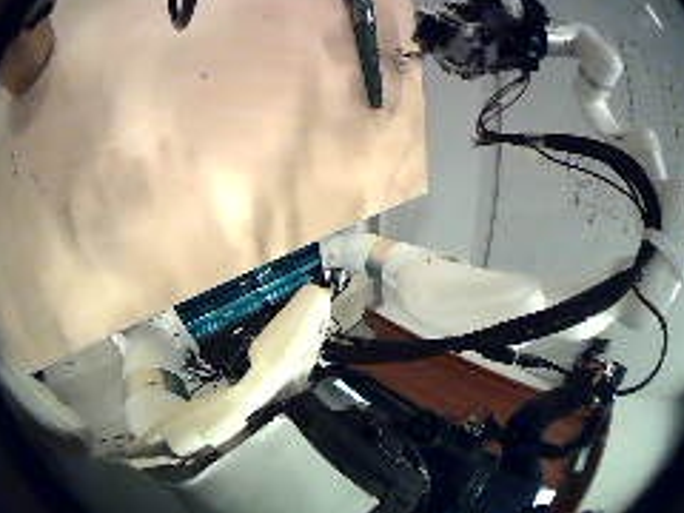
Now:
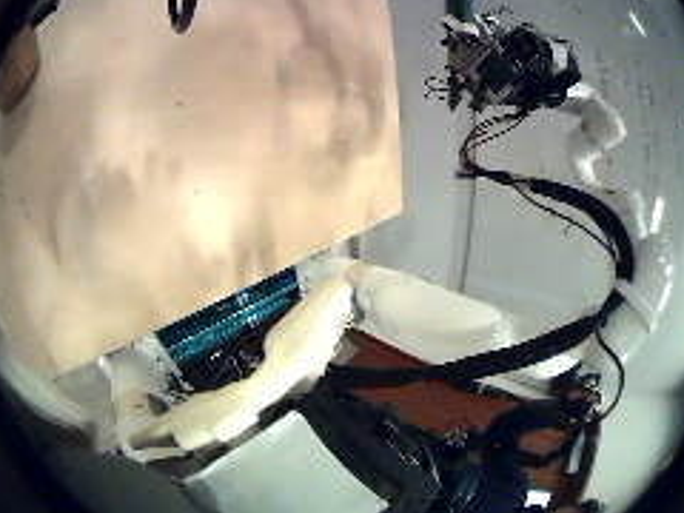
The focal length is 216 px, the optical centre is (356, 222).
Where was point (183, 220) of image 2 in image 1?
[202, 196]
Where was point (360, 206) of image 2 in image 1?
[385, 183]
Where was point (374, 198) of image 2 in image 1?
[399, 175]
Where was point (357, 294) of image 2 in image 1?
[382, 271]
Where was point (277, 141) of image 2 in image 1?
[297, 114]
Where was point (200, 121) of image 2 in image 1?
[217, 95]
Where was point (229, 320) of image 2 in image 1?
[249, 297]
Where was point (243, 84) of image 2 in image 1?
[260, 57]
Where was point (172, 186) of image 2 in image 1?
[190, 162]
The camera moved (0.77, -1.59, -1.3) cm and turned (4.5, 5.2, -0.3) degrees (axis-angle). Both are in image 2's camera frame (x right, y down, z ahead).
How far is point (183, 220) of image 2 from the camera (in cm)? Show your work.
Same point in image 1: (202, 196)
Lens distortion: too large to triangulate
Depth ≈ 26.1 cm
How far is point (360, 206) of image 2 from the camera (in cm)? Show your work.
Same point in image 1: (385, 183)
Lens distortion: small
Corrected for the turn = (385, 183) rotated by (-4.5, -5.2, 0.3) degrees = (365, 201)
Parallax in x = 365 − 360 = 5 px, too small to triangulate
Depth ≈ 60.5 cm
